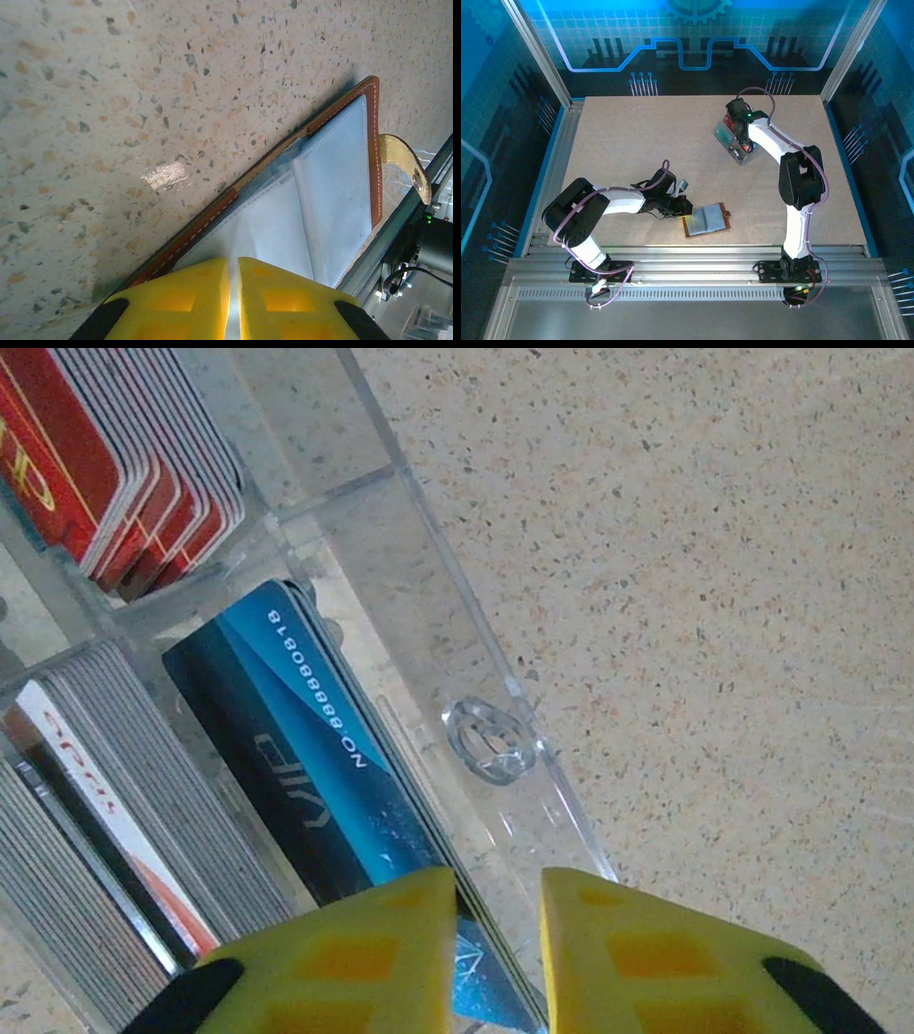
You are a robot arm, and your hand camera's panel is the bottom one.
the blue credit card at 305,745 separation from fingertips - 4 cm
